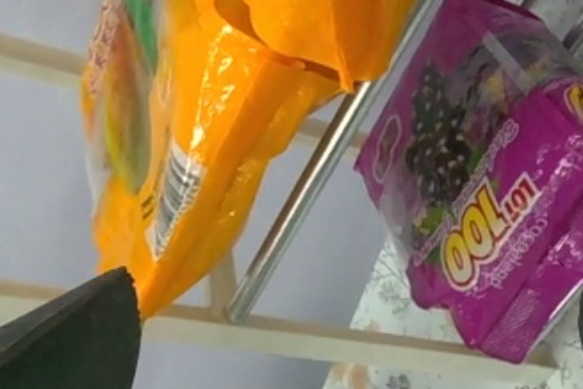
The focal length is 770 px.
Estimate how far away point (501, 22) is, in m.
0.395
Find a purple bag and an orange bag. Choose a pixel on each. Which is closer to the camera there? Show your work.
Purple bag: at (498, 163), depth ≈ 35.9 cm
Orange bag: at (236, 95), depth ≈ 24.1 cm
Compare the depths: 24.1 < 35.9
Closer to the camera: orange bag
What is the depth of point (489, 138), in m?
0.365
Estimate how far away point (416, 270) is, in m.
0.401
